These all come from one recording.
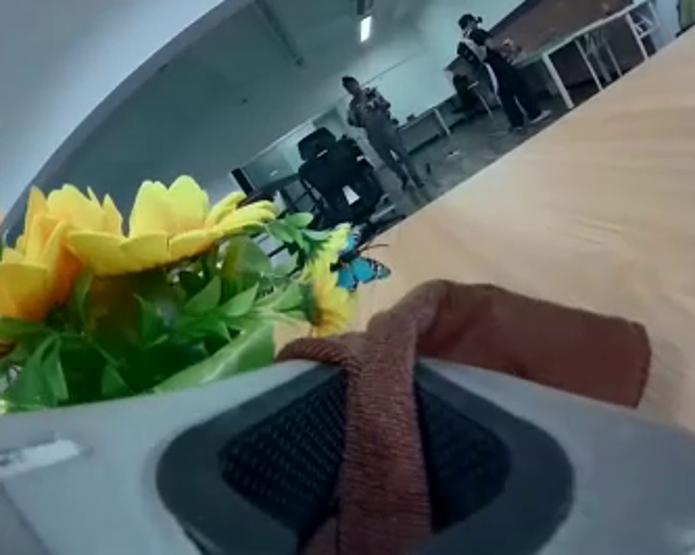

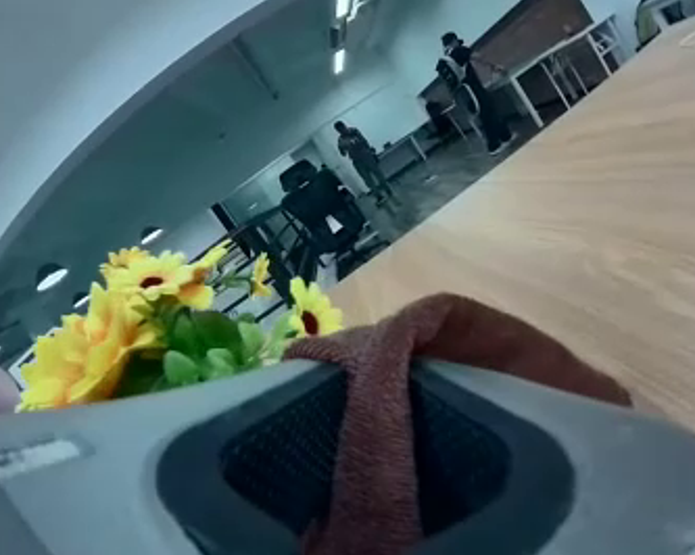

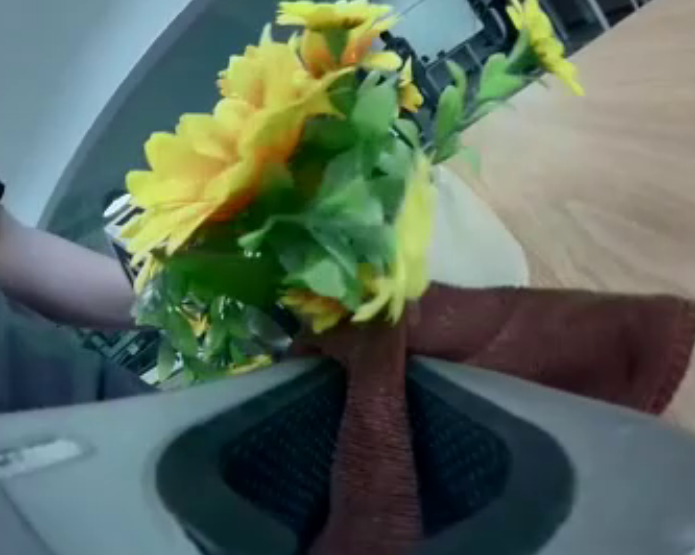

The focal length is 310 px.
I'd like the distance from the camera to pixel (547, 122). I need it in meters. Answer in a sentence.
I'd say 0.27 m.
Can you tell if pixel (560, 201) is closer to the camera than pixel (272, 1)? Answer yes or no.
yes
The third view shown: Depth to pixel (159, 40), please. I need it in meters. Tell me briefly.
Roughly 1.63 m.
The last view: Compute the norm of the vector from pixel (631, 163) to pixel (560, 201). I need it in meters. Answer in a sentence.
That's roughly 0.06 m.
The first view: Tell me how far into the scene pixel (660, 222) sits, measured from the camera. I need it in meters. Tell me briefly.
0.14 m or so.
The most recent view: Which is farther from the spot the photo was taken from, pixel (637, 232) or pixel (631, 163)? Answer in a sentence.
Pixel (631, 163), it's more distant.
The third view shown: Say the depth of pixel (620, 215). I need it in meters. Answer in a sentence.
That's 0.14 m.
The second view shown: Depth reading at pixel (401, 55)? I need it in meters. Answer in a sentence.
It's roughly 4.38 m from the lens.
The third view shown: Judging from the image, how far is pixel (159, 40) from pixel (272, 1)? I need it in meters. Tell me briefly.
Estimated: 3.49 m.
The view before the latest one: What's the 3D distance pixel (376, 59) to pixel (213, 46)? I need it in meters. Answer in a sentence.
It's about 3.69 m.
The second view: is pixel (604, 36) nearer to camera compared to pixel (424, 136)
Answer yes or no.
yes
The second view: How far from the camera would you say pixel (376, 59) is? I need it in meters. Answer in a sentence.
I'd estimate 4.43 m.
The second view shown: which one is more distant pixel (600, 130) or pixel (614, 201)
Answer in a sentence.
The farther one is pixel (600, 130).
